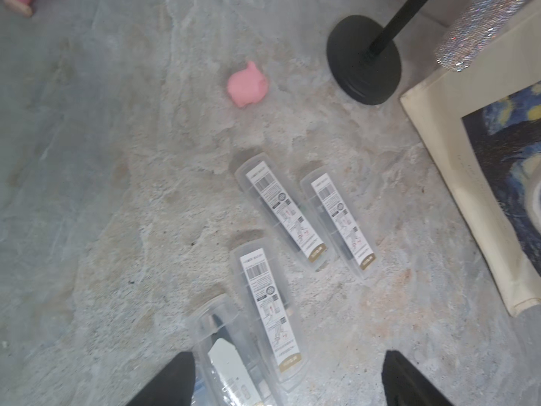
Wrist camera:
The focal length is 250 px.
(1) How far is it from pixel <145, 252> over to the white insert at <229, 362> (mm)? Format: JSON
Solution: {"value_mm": 120}
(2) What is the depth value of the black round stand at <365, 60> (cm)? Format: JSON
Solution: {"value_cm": 32.8}
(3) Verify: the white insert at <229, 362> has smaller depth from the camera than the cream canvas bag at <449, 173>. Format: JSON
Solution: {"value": true}
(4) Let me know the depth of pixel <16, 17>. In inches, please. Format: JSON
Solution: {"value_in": 9.6}
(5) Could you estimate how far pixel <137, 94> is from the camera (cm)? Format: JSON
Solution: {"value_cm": 25.8}
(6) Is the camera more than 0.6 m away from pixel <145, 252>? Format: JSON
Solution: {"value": false}
